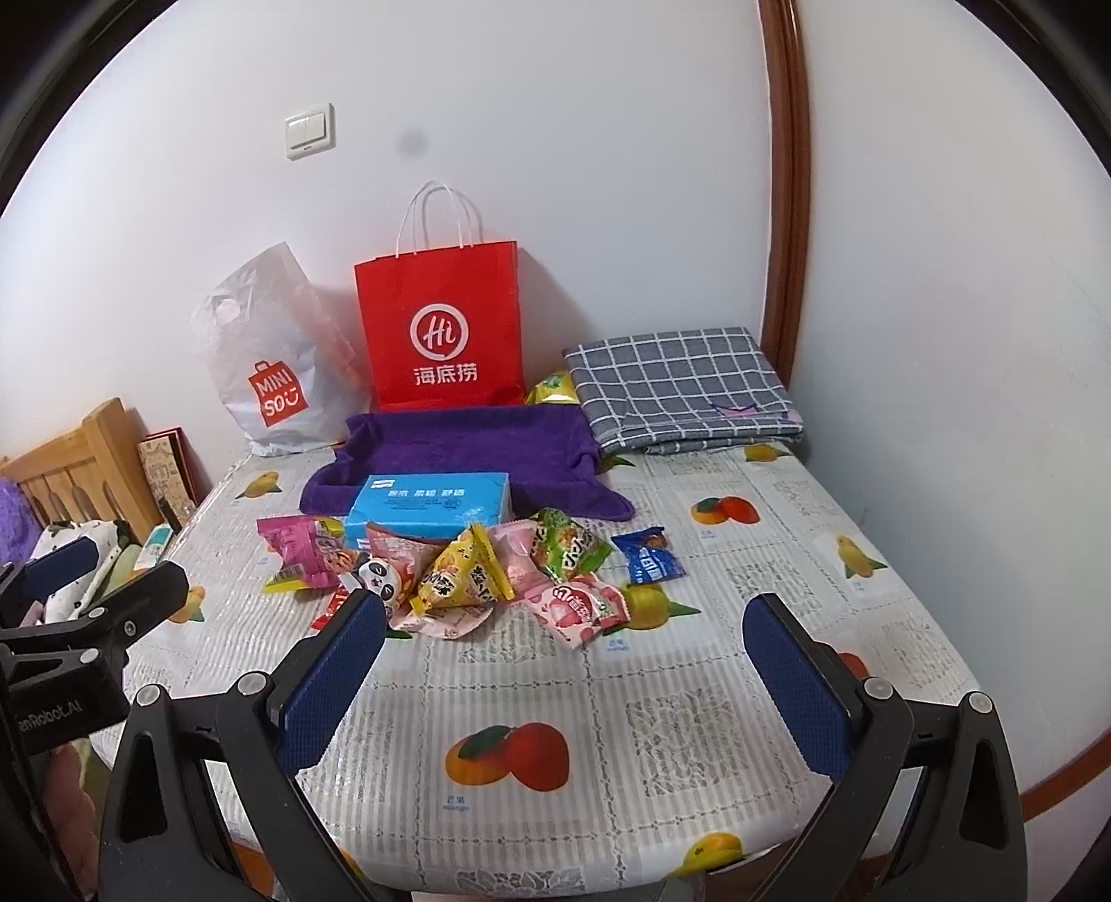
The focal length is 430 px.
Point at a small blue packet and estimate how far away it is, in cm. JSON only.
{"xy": [646, 549], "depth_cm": 38.1}
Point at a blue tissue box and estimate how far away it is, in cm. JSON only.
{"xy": [422, 505], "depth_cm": 38.3}
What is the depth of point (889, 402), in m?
0.479
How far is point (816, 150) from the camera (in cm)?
46.6
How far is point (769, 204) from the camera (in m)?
0.586
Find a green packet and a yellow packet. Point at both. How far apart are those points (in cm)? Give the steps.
Green packet: pixel (564, 549), depth ~ 38.0 cm
Yellow packet: pixel (464, 574), depth ~ 32.0 cm
Offset in the image plane ~ 7.8 cm
Depth offset = 38.0 - 32.0 = 6.0 cm
Distance = sqrt(offset in the image plane**2 + depth offset**2) = sqrt(7.8**2 + 6.0**2) = 9.8 cm
